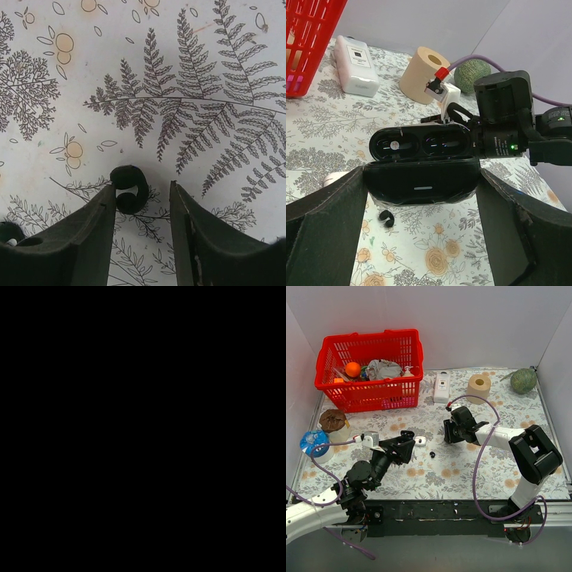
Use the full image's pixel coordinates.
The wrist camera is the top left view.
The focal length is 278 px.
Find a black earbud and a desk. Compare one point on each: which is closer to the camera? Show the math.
Black earbud: pixel (129, 175), depth ~ 15.5 cm
Desk: pixel (258, 67), depth ~ 13.4 cm
Comparison: 13.4 < 15.5
Answer: desk
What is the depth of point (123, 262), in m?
0.171
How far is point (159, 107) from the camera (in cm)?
14.8
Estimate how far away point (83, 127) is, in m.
0.159
